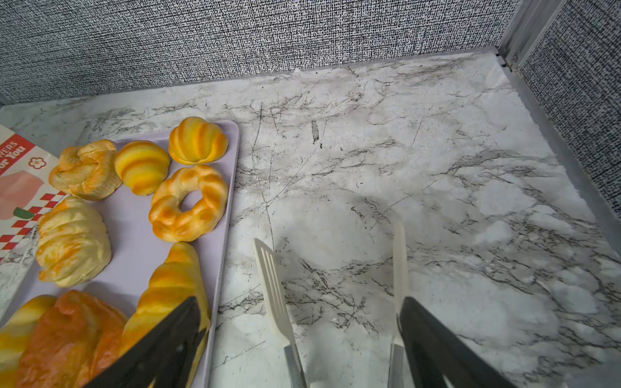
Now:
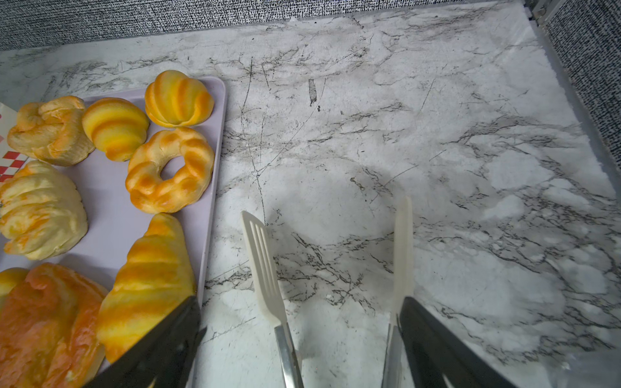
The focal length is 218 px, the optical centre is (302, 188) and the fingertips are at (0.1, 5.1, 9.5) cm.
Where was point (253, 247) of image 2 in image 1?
[264, 271]
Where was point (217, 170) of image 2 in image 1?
[231, 202]
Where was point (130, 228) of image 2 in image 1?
[150, 256]
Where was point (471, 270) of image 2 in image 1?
[467, 292]
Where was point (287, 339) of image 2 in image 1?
[295, 360]
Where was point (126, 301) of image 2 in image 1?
[149, 323]
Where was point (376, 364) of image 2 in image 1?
[381, 386]
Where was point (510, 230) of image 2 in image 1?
[500, 253]
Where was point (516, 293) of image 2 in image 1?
[511, 314]
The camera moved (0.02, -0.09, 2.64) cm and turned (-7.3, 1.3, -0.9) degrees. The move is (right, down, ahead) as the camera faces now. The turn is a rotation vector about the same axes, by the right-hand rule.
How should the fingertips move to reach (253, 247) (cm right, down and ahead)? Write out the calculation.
In image 1: (264, 271)
Lens distortion: small
Without the rotation = (264, 271) rotated by (7.3, -1.3, 0.9) degrees = (259, 240)
Parallax in y = 240 - 247 = -7 px, too small to triangulate
Depth ≈ 17.7 cm
Right of the camera ≈ -4.0 cm
Down from the camera ≈ 4.5 cm
Offset = (right, down, depth) - fingertips = (-4.0, 4.5, 17.7) - (0.1, 5.1, 9.5) = (-4.1, -0.6, 8.2) cm
Between the fingers? no
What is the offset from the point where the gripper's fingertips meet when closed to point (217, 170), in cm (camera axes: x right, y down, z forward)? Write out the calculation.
In image 1: (231, 202)
Lens distortion: small
Without the rotation = (231, 202) rotated by (7.3, -1.3, 0.9) degrees = (225, 173)
Parallax in x = 225 - 217 = 8 px, too small to triangulate
Depth ≈ 25.9 cm
Right of the camera = (x - centre x) · depth / focal length = (217 - 302) · 25.9 / 218 = -10.1 cm
Down from the camera = (y - centre y) · depth / focal length = (170 - 188) · 25.9 / 218 = -2.1 cm
Offset = (right, down, depth) - fingertips = (-10.1, -2.1, 25.9) - (0.1, 5.1, 9.5) = (-10.2, -7.2, 16.4) cm
Between the fingers? no
